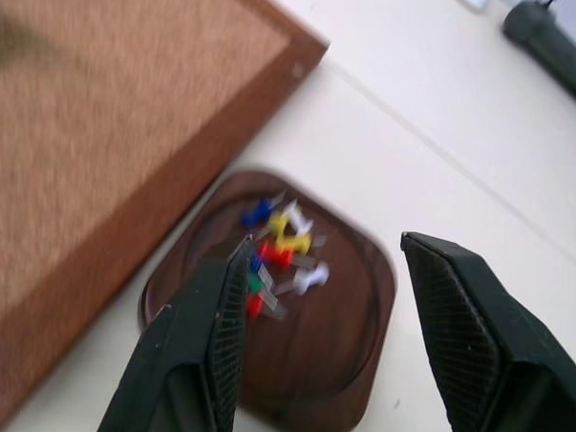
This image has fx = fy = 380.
what is distance of the tray at x=357, y=356 to the camera
Give it in mm. Roughly is fine.
about 160 millimetres

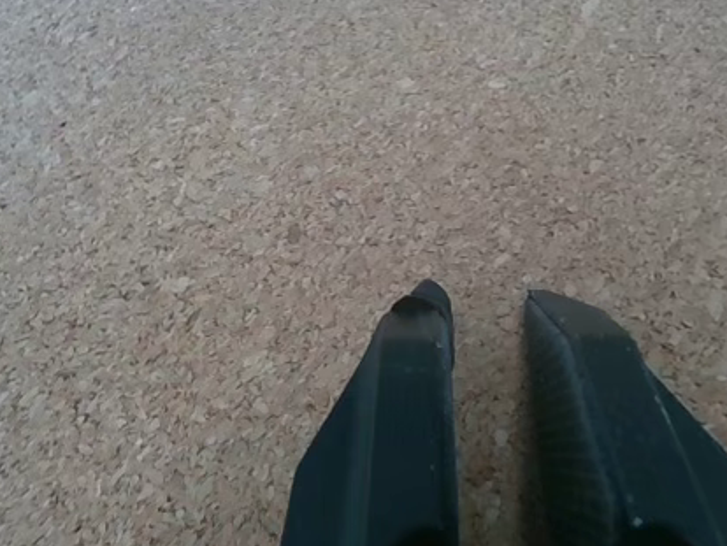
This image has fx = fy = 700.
what is distance of the spot at pixel x=508, y=517 to the camera
Give it in mm. Roughly is fine.
about 89 millimetres

